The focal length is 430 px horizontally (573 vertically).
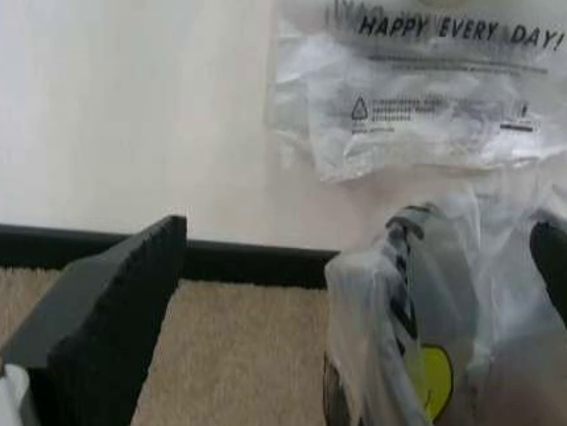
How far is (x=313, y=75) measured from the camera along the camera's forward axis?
0.41m

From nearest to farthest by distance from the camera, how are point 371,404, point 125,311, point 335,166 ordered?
point 125,311, point 371,404, point 335,166

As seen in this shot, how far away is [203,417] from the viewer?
1.584ft

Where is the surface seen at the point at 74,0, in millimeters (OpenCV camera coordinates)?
(-206, -157, 444)

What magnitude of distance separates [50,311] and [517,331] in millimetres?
314

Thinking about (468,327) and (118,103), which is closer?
(468,327)

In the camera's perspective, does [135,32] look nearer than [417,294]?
No

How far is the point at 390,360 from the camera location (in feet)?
0.71

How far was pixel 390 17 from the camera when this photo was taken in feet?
1.32

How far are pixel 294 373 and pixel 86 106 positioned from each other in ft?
1.10

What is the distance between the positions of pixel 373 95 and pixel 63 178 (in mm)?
374

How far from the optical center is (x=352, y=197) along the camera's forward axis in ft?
1.84

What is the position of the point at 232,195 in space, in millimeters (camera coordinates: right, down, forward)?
(-62, -16, 551)

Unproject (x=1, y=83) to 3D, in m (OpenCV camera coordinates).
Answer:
(-0.298, -0.103, 0.480)

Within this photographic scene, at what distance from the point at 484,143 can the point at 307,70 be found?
216mm

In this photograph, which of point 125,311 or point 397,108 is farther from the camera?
point 397,108

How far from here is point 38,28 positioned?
45.6 cm

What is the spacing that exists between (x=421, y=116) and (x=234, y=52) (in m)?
0.21

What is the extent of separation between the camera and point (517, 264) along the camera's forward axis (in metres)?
0.29

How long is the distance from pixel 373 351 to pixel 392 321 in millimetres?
19

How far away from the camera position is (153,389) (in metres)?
0.49

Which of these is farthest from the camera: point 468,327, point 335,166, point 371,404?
point 335,166

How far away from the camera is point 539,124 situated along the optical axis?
1.501ft
